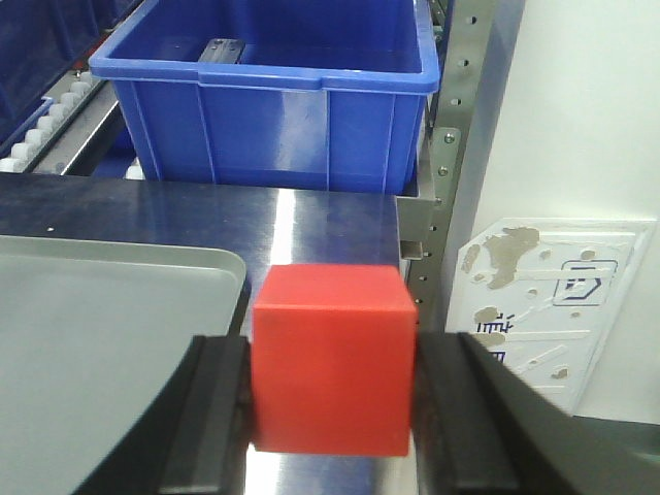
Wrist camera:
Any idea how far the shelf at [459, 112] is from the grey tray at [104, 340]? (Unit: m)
About 0.488 meters

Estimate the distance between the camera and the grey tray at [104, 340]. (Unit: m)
About 0.379 meters

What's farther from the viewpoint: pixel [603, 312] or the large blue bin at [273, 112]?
Pixel [603, 312]

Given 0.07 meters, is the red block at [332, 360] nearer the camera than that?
No

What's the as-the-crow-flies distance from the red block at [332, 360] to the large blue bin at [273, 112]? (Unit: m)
About 0.452 meters

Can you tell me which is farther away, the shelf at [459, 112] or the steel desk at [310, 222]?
The shelf

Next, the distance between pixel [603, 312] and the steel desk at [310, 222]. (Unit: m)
About 0.647 meters

